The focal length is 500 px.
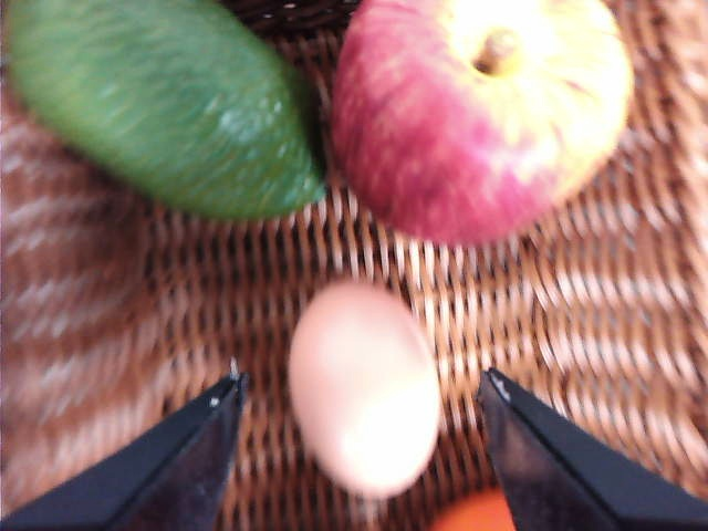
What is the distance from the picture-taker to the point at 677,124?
12.8 centimetres

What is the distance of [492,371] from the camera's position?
0.125 m

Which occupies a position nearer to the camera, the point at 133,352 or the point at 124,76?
the point at 124,76

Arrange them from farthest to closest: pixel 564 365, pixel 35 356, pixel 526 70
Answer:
pixel 564 365 > pixel 35 356 > pixel 526 70

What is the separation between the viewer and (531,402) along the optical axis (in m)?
0.106

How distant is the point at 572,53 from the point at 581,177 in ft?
0.088

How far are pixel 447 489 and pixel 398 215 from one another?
0.109m

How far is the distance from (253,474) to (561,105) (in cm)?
14.8

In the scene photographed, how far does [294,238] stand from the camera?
16.9 cm

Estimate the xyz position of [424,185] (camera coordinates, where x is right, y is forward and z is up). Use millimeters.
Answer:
(12, 108, 17)

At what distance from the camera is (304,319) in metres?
0.144

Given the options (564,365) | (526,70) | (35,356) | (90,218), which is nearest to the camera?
(526,70)

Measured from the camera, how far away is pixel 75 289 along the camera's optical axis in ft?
0.454

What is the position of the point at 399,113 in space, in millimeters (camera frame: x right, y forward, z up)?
(6, 102, 31)

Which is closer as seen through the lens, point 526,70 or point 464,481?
point 526,70

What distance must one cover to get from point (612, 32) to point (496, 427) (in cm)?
8.8

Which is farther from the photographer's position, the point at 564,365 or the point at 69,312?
the point at 564,365

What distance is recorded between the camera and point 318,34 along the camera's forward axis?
16.0cm

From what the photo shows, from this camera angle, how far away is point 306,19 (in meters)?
0.153

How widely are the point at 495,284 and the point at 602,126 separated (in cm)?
7.9

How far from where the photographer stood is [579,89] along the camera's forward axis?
102mm

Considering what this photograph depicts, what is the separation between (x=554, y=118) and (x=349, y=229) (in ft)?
0.269

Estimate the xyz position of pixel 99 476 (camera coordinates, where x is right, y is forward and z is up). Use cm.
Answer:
(-4.2, 7.9, -3.3)
